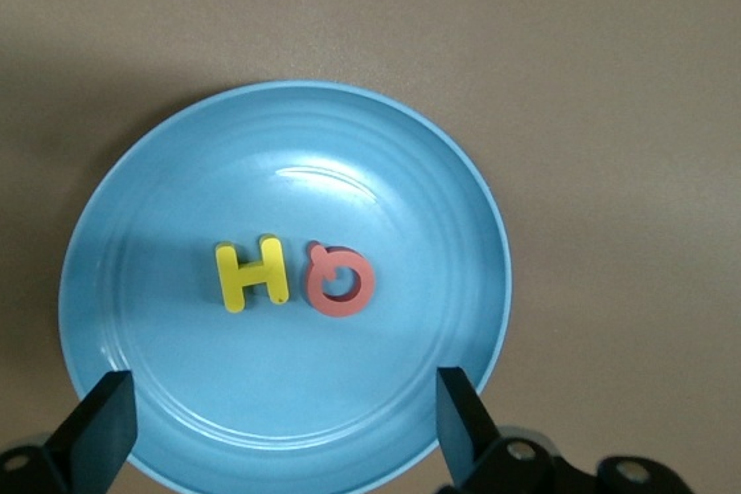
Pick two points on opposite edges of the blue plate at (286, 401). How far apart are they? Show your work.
Actual size ~ 19.5 cm
Edges: (61, 292), (510, 292)
Size in pixels = 510 - 61 = 449 px
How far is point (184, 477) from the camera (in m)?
0.23
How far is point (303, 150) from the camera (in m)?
0.23
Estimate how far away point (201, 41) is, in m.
0.22
